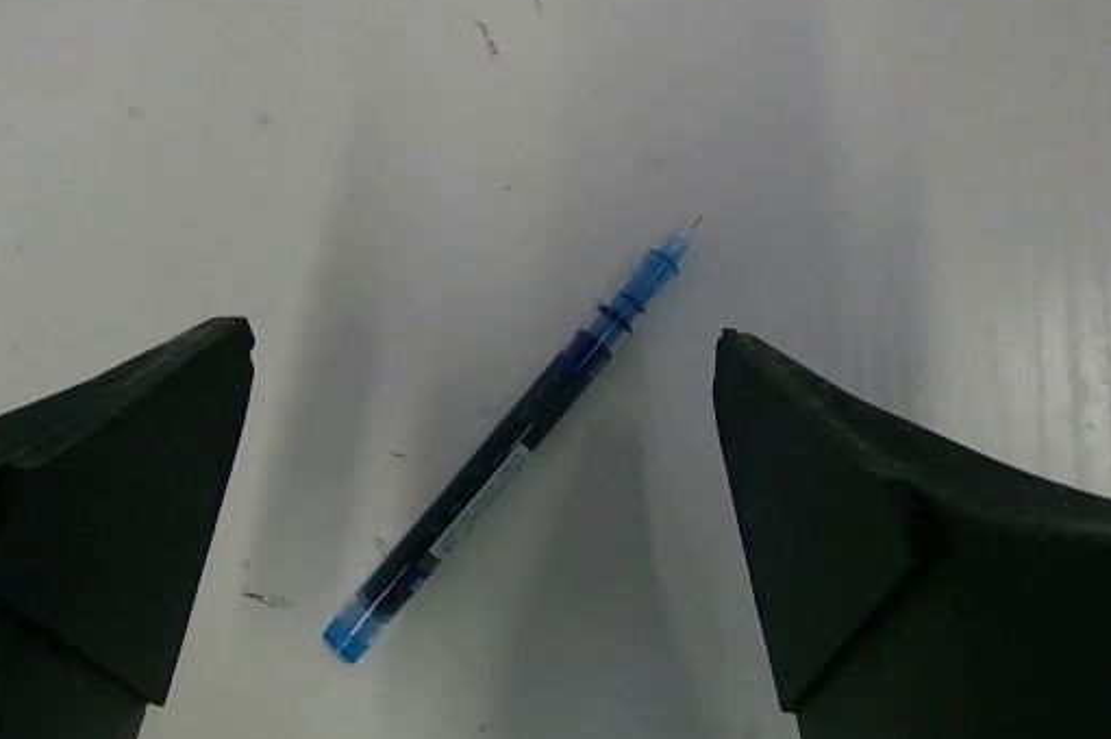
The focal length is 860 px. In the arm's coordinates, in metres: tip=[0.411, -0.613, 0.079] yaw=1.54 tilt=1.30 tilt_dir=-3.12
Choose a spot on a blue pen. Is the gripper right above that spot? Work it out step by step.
Blue pen: pixel (542, 407)
Spot straight below the gripper: (518, 407)
Error right in the picture ≈ 0.005 m
Error up in the picture ≈ 0.000 m
Picture right, in the arm's axes = (cos(yaw), sin(yaw)) = (cos(1.54), sin(1.54)) = (0.031, 1.000)
Picture up, in the arm's axes = (-sin(yaw), cos(yaw)) = (-1.000, 0.031)
Move = error right × picture right + error up × picture up = 0.005 × (0.031, 1.000) + 0.000 × (-1.000, 0.031) = (0.000, 0.005) m
Goal = tip + move = (0.411, -0.613) + (0.000, 0.005) = (0.411, -0.608) m
Distance to move = √(0.000² + 0.005²) = 0.005 m
Lined up (within 0.02 m)? 0.005 < 0.02, so yes
